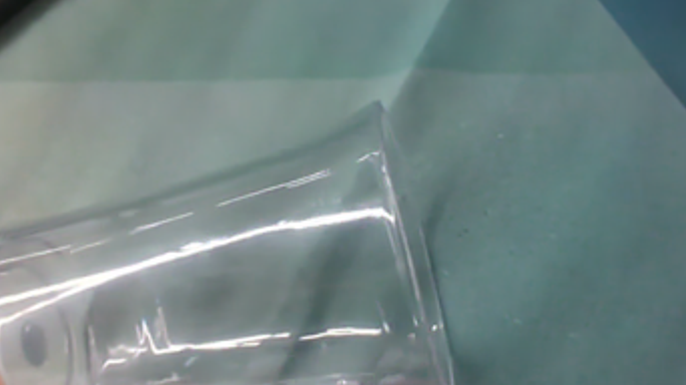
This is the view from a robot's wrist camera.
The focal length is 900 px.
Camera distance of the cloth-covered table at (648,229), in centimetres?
30.7 centimetres.
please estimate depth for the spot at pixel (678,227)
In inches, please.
12.1 inches.
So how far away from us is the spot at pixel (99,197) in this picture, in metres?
0.338 metres.
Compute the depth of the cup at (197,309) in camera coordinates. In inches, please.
11.9 inches.
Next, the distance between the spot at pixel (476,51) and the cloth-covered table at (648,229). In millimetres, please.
90 millimetres.
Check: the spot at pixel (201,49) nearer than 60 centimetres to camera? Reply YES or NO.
YES.
